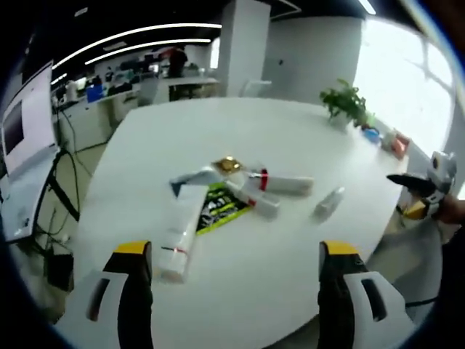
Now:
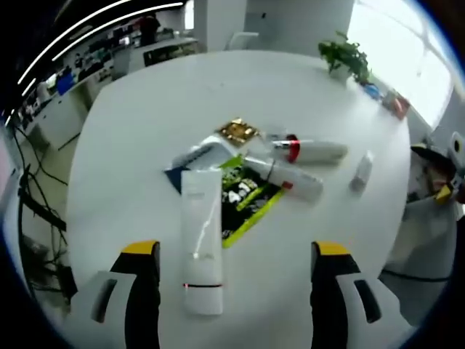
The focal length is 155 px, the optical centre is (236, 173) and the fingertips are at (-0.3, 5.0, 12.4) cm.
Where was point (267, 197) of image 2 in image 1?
[236, 210]
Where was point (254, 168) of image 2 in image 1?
[230, 188]
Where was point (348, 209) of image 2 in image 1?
[306, 229]
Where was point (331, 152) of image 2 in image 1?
[297, 184]
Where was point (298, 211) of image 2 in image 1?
[257, 223]
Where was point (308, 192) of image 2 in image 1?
[265, 209]
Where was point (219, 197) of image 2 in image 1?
[202, 205]
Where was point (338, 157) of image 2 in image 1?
[304, 188]
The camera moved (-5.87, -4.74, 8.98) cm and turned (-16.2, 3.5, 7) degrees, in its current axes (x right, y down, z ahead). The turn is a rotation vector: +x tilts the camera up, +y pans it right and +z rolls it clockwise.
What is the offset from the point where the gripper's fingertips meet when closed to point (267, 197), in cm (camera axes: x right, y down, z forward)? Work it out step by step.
Same point in image 1: (236, 210)
Lens distortion: small
Without the rotation = (236, 210) rotated by (16.2, -3.5, -7) degrees = (228, 166)
Disparity in x = 228 - 267 = -39 px
Pixels from centre = 228 - 236 = -8 px
Depth = (focal length · move right - pixels from centre · move ahead) / disparity = (155 · (-5.87) - (-8) · 8.98) / (-39) = (-909.85 - (-71.84)) / (-39) = -838.01 / (-39) = 21.5 cm
Right of the camera ≈ 4.5 cm
Down from the camera ≈ 3.3 cm
Offset = (right, down, depth) - fingertips = (4.5, 3.3, 21.5) - (-0.3, 5.0, 12.4) = (4.8, -1.7, 9.1) cm
Between the fingers? no
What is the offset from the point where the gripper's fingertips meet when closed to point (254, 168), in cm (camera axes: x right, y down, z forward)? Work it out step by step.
Same point in image 1: (230, 188)
Lens distortion: small
Without the rotation = (230, 188) rotated by (16.2, -3.5, -7) degrees = (219, 145)
Disparity in x = 219 - 254 = -35 px
Pixels from centre = 219 - 236 = -17 px
Depth = (focal length · move right - pixels from centre · move ahead) / disparity = (155 · (-5.87) - (-17) · 8.98) / (-35) = (-909.85 - (-152.66)) / (-35) = -757.19 / (-35) = 21.6 cm
Right of the camera = (x - centre x) · depth / focal length = (254 - 236) · 21.6 / 155 = 2.5 cm
Down from the camera = (y - centre y) · depth / focal length = (168 - 173) · 21.6 / 155 = -0.7 cm
Offset = (right, down, depth) - fingertips = (2.5, -0.7, 21.6) - (-0.3, 5.0, 12.4) = (2.8, -5.7, 9.2) cm
Between the fingers? no
